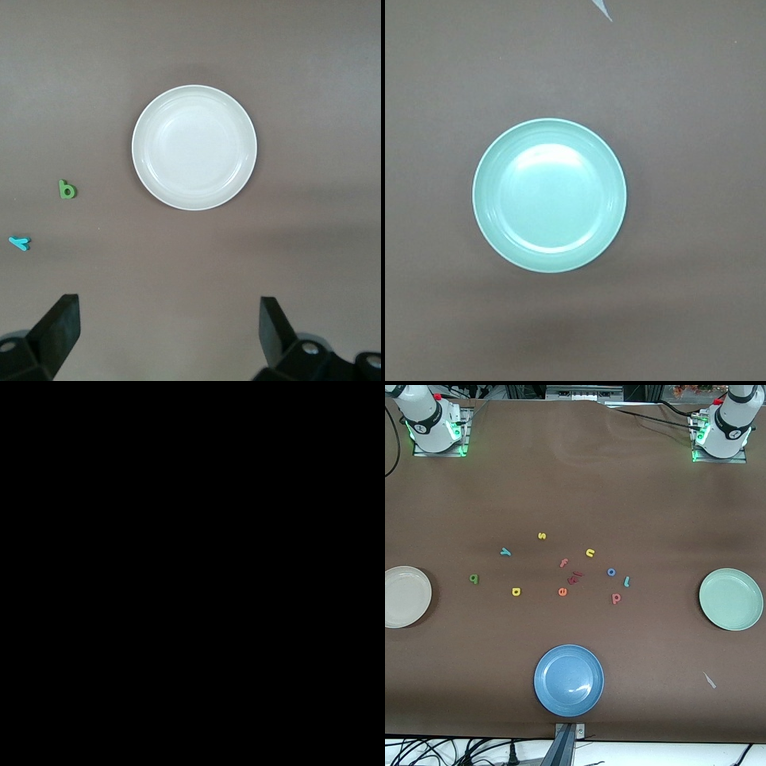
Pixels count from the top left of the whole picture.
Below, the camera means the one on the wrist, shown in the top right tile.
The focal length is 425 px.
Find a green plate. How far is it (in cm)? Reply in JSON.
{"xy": [550, 196], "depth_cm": 56.2}
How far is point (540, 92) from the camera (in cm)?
54.8
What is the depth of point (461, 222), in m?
0.569
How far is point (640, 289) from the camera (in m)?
0.586
